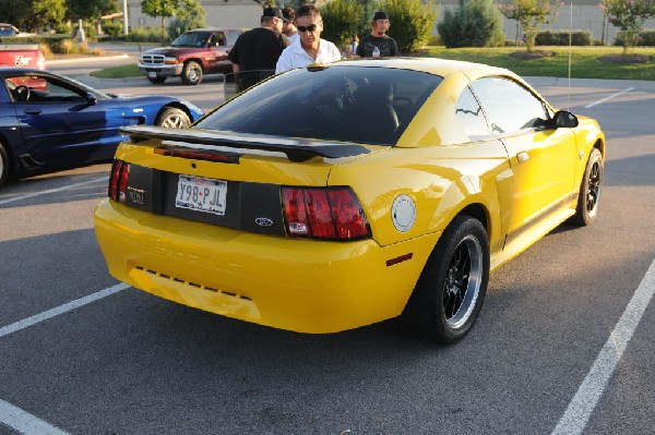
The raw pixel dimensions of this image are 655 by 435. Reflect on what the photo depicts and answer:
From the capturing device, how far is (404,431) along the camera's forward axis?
3037 millimetres

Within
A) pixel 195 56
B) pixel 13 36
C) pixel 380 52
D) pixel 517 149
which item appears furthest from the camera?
pixel 13 36

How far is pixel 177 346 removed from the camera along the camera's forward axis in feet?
12.7

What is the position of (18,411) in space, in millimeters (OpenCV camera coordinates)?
(-1395, 876, 3186)

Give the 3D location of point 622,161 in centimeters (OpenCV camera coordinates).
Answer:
(395, -74, 945)

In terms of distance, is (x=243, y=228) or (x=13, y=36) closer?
(x=243, y=228)

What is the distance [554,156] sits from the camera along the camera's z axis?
16.5 feet

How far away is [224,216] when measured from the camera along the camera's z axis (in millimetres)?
3406

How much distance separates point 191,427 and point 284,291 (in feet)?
2.33

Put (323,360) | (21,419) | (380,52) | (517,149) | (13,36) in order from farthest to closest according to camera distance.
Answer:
(13,36), (380,52), (517,149), (323,360), (21,419)

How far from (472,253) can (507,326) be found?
0.52 metres

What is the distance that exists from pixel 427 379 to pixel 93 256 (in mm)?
3102

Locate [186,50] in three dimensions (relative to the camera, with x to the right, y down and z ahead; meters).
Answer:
(-4.41, -5.21, 22.06)

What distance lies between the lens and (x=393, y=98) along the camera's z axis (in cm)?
405

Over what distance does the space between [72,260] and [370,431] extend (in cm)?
326

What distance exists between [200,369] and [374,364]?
90cm

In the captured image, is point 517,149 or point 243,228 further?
point 517,149

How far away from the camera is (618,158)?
381 inches

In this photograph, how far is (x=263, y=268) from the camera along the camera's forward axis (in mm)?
3199

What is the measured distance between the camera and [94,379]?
3482 mm

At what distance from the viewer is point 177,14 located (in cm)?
3609

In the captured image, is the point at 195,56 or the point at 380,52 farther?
the point at 195,56

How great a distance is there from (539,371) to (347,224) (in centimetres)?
130
